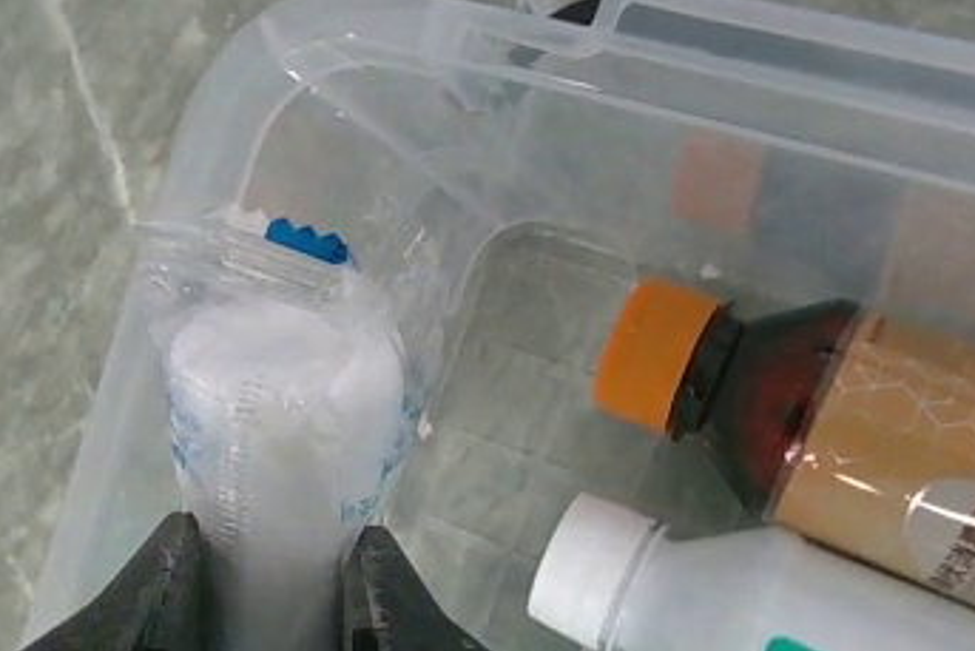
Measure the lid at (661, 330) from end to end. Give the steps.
Actual size ≈ 2.8 cm
Edge pixels: (624, 415), (682, 285)
Apparent size = sqrt((682 - 624)^2 + (415 - 285)^2) = 142 px
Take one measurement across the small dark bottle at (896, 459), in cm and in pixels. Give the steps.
Actual size ≈ 4.1 cm
Edge pixels: (864, 558), (938, 334)
Apparent size = sqrt((938 - 864)^2 + (558 - 334)^2) = 236 px
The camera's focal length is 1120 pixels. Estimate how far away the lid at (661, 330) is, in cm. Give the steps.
Depth = focal length * actual size / apparent size = 1120 * 2.8 / 142 = 22.1 cm
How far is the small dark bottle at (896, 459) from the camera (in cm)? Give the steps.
Depth = focal length * actual size / apparent size = 1120 * 4.1 / 236 = 19.5 cm
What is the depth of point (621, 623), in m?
0.222
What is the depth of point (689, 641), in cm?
21.0
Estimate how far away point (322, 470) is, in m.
0.132
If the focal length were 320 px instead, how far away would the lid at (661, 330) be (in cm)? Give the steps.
Depth = focal length * actual size / apparent size = 320 * 2.8 / 142 = 6.3 cm
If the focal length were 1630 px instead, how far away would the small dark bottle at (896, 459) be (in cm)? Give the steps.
Depth = focal length * actual size / apparent size = 1630 * 4.1 / 236 = 28.3 cm
